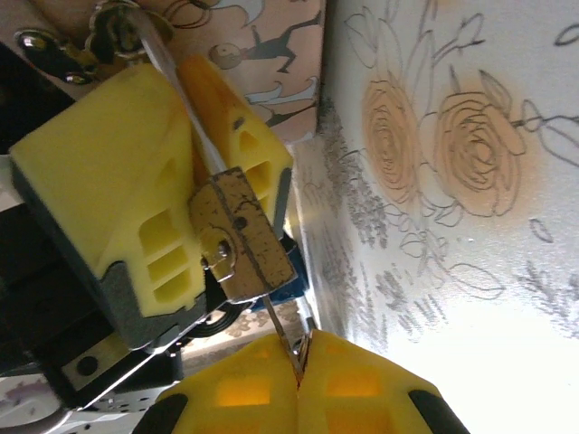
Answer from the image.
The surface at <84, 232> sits 2.5 inches from the camera.
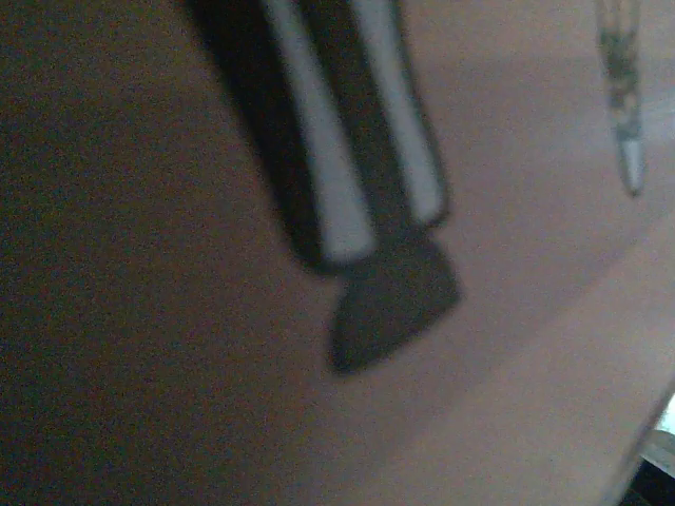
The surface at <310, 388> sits 1.0 inches from the camera.
